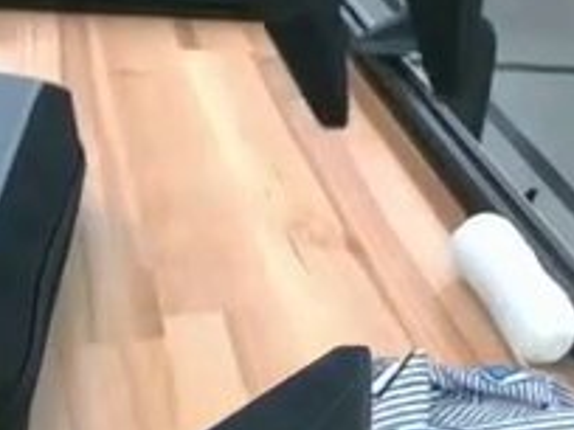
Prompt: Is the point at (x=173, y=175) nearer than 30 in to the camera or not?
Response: yes

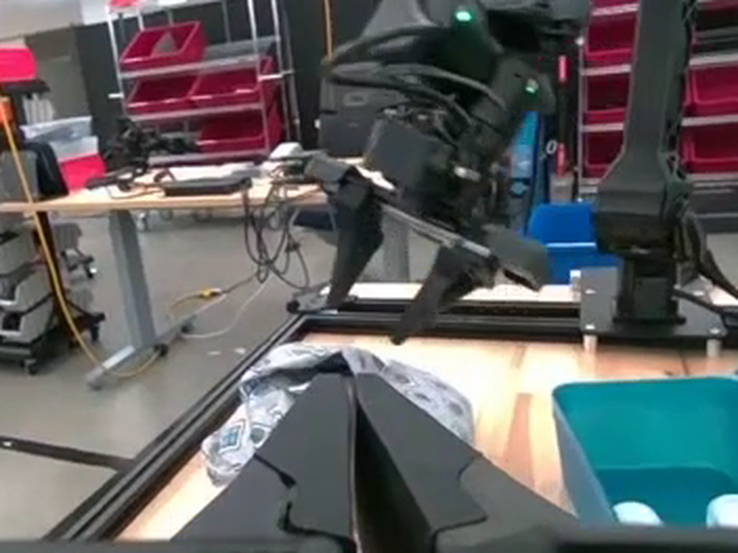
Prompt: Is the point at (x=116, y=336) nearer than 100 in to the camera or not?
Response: no

